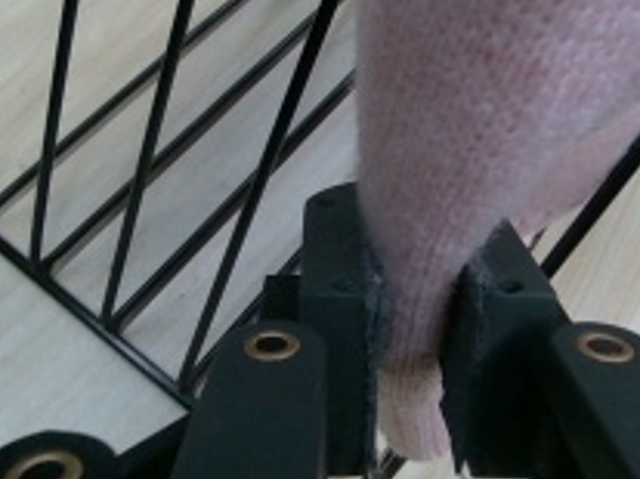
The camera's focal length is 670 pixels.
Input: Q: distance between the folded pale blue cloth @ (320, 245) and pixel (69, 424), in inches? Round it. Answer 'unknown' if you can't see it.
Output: unknown
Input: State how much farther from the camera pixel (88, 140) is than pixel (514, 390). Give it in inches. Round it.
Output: Close to 7 in.
